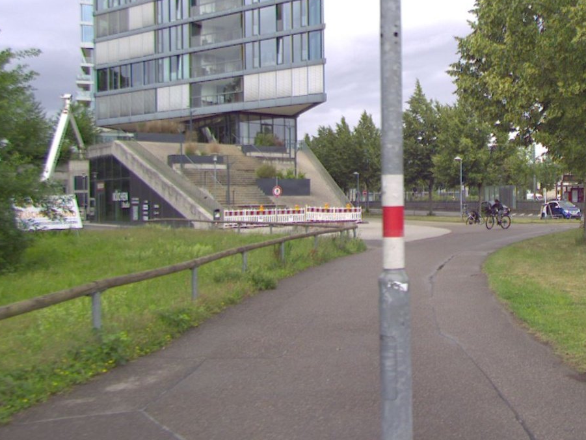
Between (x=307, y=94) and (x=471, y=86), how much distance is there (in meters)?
37.6

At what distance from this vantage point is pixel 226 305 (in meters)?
9.60

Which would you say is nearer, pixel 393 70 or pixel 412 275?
pixel 393 70

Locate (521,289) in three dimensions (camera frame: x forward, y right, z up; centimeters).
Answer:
(1005, 368, -110)

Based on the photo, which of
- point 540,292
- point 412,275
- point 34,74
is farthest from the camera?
point 34,74

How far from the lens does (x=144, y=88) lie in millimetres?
70118

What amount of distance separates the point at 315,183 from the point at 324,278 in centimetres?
3970

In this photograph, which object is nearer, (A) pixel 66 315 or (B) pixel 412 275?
(A) pixel 66 315

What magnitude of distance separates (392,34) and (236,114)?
6086cm

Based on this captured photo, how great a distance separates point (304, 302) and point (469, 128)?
4748 centimetres

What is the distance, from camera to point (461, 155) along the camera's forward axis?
173 feet

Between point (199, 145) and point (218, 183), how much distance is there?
32.0ft

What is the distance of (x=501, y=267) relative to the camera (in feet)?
43.9

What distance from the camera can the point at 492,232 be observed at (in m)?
29.3

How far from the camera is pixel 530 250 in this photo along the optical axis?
58.3ft

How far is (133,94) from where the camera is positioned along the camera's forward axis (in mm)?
71386

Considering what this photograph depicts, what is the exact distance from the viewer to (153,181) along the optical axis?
4665 cm

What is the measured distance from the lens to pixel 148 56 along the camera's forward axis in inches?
2740

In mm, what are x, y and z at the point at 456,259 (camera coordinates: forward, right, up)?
(15985, 4157, -966)

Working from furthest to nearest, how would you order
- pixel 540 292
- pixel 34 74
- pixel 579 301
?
pixel 34 74 → pixel 540 292 → pixel 579 301

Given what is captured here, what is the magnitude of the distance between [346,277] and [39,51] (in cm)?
1159

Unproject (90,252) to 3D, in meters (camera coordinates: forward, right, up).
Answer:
(20.32, -5.83, -0.90)
